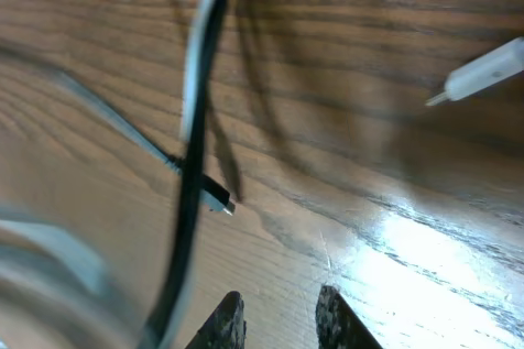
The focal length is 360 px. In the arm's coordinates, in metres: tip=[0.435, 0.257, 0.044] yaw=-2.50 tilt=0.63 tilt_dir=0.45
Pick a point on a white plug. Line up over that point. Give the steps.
White plug: at (503, 62)
Going straight down, the gripper lands at: (353, 254)
Gap right in the image ≈ 0.037 m
Gap up in the image ≈ 0.068 m
Image right, in the arm's axes = (cos(yaw), sin(yaw)) = (cos(-2.50), sin(-2.50)) = (-0.801, -0.598)
Image up, in the arm's axes = (-sin(yaw), cos(yaw)) = (0.598, -0.801)
Move = gap right · image right + gap up · image up = 0.037 · (-0.801, -0.598) + 0.068 · (0.598, -0.801) = (0.011, -0.077) m
Target = tip + move = (0.435, 0.257) + (0.011, -0.077) = (0.446, 0.180) m
Distance to move = √(0.011² + (-0.077)²) = 0.078 m
Lined up already (within 0.02 m)? 0.078 ≥ 0.02, so no
